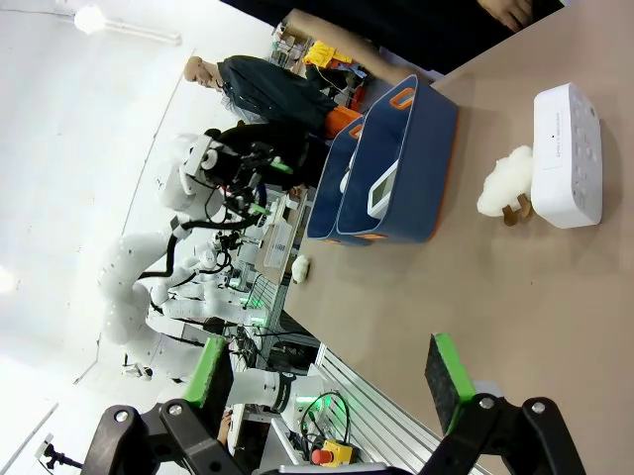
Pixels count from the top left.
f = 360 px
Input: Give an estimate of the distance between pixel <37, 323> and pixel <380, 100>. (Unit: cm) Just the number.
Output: 568.7
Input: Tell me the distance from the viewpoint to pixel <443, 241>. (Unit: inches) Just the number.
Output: 20.1
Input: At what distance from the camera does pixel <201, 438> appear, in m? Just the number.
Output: 0.084
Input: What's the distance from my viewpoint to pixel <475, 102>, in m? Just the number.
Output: 0.513
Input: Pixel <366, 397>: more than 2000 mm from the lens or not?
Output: No.
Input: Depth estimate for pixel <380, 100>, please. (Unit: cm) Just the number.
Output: 66.9
